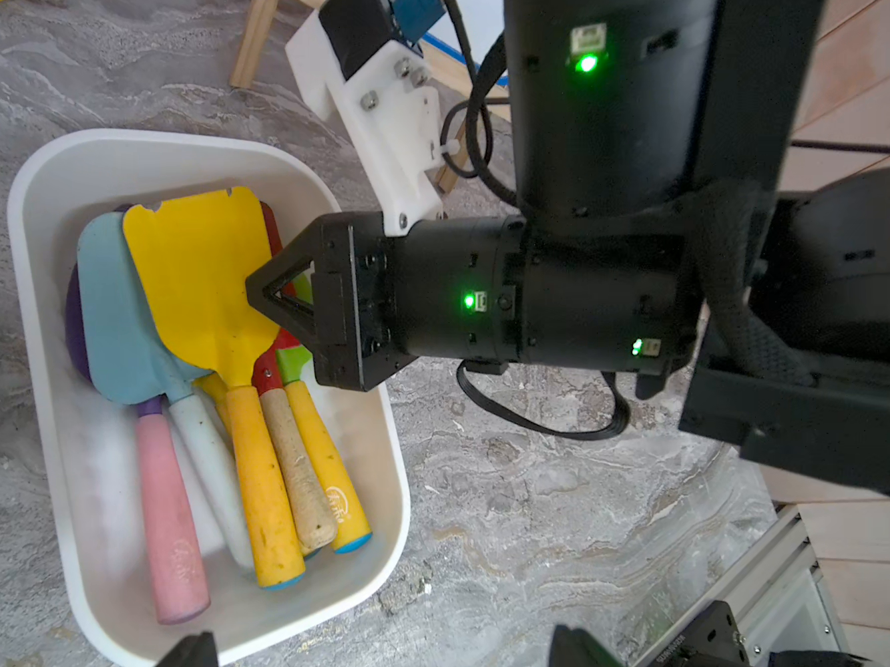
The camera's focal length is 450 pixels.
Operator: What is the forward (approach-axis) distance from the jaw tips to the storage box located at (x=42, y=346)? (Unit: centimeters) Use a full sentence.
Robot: The remaining forward travel before the fingers are even with the storage box located at (x=42, y=346) is 11.6 cm.
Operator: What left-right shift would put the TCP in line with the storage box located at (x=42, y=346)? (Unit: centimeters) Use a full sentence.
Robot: Measured left/right from the fingertips, the storage box located at (x=42, y=346) sits 14.5 cm left.
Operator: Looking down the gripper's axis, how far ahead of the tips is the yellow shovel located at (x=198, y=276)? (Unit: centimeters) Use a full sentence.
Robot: The yellow shovel located at (x=198, y=276) lies ahead of the gripper tips, along the gripper axis, by 17.1 cm.
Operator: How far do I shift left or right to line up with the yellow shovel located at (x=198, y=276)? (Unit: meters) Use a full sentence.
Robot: Compared with the fingertips, the yellow shovel located at (x=198, y=276) sits off to the side by 0.095 m left.
